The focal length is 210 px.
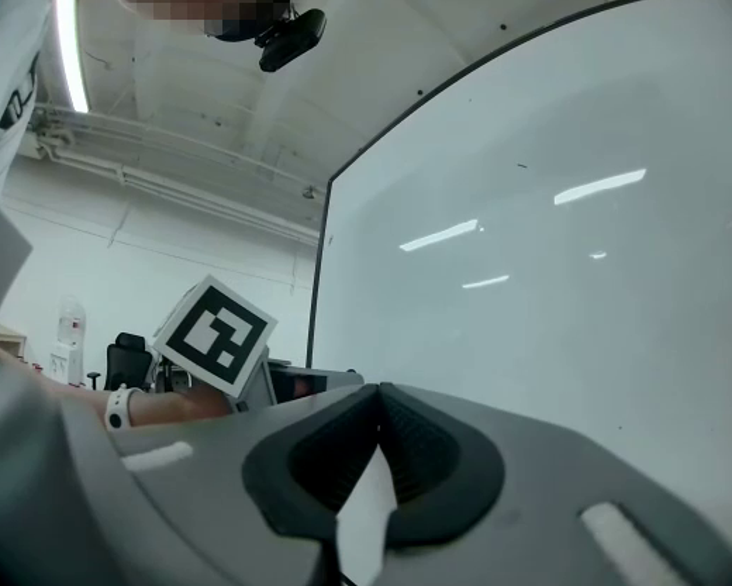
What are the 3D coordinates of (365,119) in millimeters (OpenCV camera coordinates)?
(-35, -2100, 2116)

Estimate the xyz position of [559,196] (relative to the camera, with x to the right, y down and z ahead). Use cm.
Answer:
(17.5, -8.5, 13.8)

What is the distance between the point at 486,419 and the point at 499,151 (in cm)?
26.8

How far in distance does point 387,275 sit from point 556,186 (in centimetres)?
22.5

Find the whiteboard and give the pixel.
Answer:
[604,228]

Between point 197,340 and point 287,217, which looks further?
point 287,217

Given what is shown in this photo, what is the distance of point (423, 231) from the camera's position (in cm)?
26.0

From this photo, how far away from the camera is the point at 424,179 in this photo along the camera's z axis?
27.6 cm

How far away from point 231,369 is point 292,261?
119.91 inches

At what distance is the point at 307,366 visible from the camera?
421 mm

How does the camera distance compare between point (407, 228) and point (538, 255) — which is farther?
point (407, 228)

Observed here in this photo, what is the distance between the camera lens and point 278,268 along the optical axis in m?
2.84

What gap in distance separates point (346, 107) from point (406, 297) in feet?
9.10

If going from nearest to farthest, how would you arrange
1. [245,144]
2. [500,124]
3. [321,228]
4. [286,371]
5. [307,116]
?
1. [286,371]
2. [500,124]
3. [321,228]
4. [307,116]
5. [245,144]

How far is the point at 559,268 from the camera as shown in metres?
0.14

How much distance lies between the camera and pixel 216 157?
2.18 meters

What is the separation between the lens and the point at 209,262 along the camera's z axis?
234.2cm

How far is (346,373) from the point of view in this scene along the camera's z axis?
212 mm
